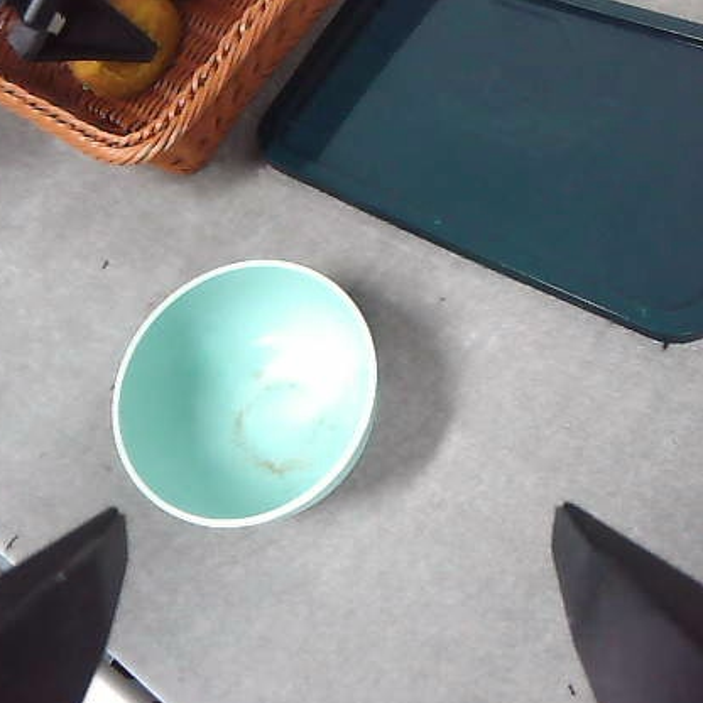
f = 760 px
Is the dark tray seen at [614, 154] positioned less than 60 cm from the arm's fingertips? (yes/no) yes
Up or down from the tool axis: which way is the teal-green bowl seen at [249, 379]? down
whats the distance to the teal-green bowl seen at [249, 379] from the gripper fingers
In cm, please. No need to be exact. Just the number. 26
